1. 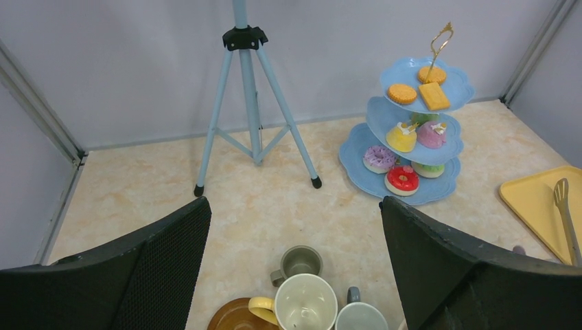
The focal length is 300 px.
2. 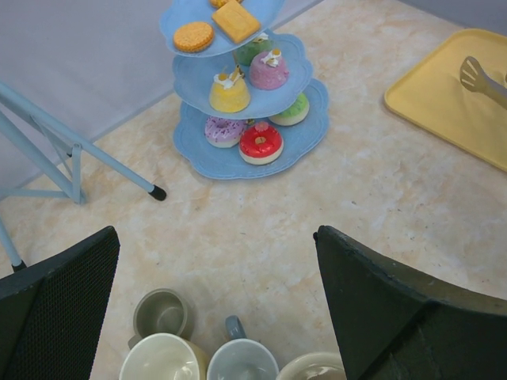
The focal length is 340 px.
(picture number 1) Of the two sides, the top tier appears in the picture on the right.
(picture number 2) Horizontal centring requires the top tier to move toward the right.
